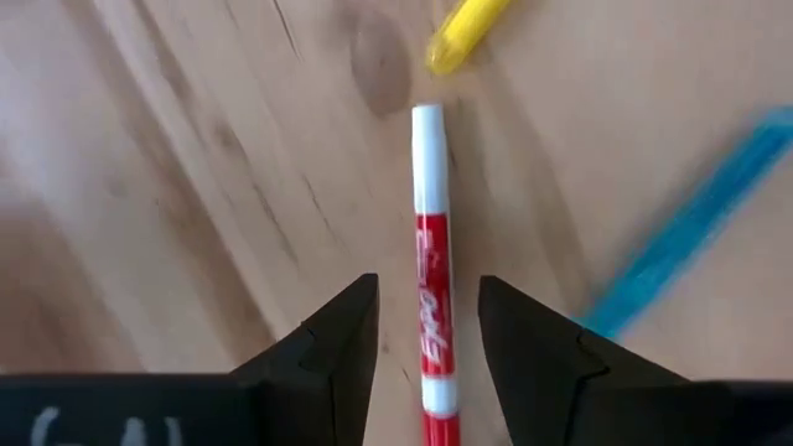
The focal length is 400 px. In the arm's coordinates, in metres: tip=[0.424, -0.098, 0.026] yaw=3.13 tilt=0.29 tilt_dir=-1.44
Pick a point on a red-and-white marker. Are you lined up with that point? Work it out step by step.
Red-and-white marker: pixel (433, 315)
Going straight down, the gripper lands at: (435, 293)
Gap right in the picture: about -0.001 m
Gap up in the picture: about -0.007 m
Picture right, in the arm's axes = (cos(yaw), sin(yaw)) = (cos(3.13), sin(3.13)) = (-1.000, 0.012)
Picture up, in the arm's axes = (-sin(yaw), cos(yaw)) = (-0.012, -1.000)
Move = gap right * picture right + gap up * picture up = -0.001 * (-1.000, 0.012) + (-0.007) * (-0.012, -1.000) = (0.001, 0.007) m
Goal = tip + move = (0.424, -0.098) + (0.001, 0.007) = (0.425, -0.091) m
Distance to move = sqrt(0.001^2 + 0.007^2) = 0.007 m
Lined up (within 0.02 m)? 0.007 < 0.02, so yes
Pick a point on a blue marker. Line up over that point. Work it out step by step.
Blue marker: pixel (675, 253)
Going straight down, the gripper lands at: (435, 293)
Gap right in the picture: about 0.068 m
Gap up in the picture: about 0.010 m
Picture right, in the arm's axes = (cos(yaw), sin(yaw)) = (cos(3.13), sin(3.13)) = (-1.000, 0.012)
Picture up, in the arm's axes = (-sin(yaw), cos(yaw)) = (-0.012, -1.000)
Move = gap right * picture right + gap up * picture up = 0.068 * (-1.000, 0.012) + 0.010 * (-0.012, -1.000) = (-0.068, -0.009) m
Goal = tip + move = (0.424, -0.098) + (-0.068, -0.009) = (0.356, -0.107) m
Distance to move = sqrt((-0.068)^2 + (-0.009)^2) = 0.069 m
Lined up before the move (within 0.02 m)? 0.069 >= 0.02, so no
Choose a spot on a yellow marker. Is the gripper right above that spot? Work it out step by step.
Yellow marker: pixel (471, 35)
Going straight down, the gripper lands at: (435, 293)
Gap right in the picture: about 0.009 m
Gap up in the picture: about 0.070 m
Picture right, in the arm's axes = (cos(yaw), sin(yaw)) = (cos(3.13), sin(3.13)) = (-1.000, 0.012)
Picture up, in the arm's axes = (-sin(yaw), cos(yaw)) = (-0.012, -1.000)
Move = gap right * picture right + gap up * picture up = 0.009 * (-1.000, 0.012) + 0.070 * (-0.012, -1.000) = (-0.010, -0.070) m
Goal = tip + move = (0.424, -0.098) + (-0.010, -0.070) = (0.414, -0.168) m
Distance to move = sqrt((-0.010)^2 + (-0.070)^2) = 0.071 m
Lined up (within 0.02 m)? 0.071 >= 0.02, so no
